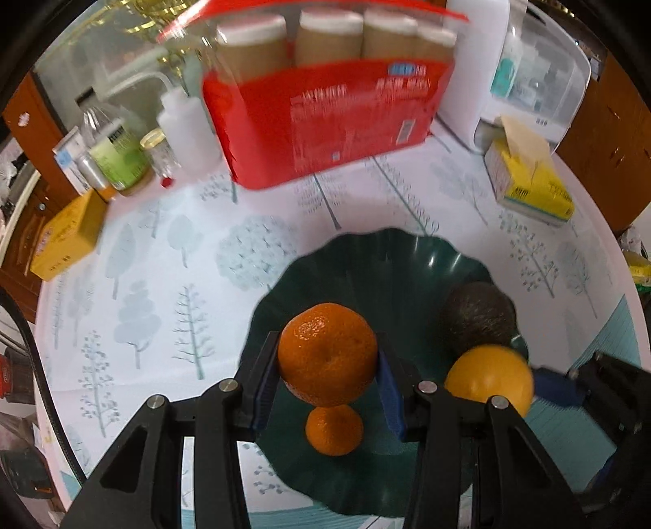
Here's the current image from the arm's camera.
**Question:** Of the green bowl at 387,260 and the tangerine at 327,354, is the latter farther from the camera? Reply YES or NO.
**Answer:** NO

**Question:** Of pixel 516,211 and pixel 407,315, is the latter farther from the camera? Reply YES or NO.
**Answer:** NO

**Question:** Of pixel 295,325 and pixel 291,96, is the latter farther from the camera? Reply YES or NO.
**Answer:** YES

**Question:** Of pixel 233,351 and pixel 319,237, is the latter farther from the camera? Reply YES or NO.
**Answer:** YES

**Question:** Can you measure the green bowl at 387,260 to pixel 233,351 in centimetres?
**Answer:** 15.6 cm

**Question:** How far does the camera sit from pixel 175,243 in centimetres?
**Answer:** 25.1 cm

